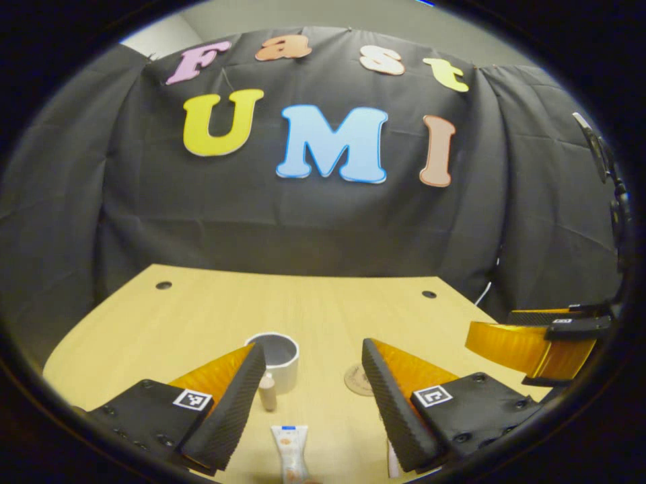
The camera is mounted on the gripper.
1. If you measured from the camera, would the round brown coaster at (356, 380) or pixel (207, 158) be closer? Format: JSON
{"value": "round brown coaster at (356, 380)"}
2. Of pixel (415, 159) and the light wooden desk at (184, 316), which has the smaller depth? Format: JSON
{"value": "light wooden desk at (184, 316)"}
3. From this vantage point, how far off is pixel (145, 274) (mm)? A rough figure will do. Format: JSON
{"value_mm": 593}
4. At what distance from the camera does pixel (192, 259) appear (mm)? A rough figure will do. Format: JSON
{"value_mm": 711}
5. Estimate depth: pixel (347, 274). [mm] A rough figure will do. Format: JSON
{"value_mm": 798}
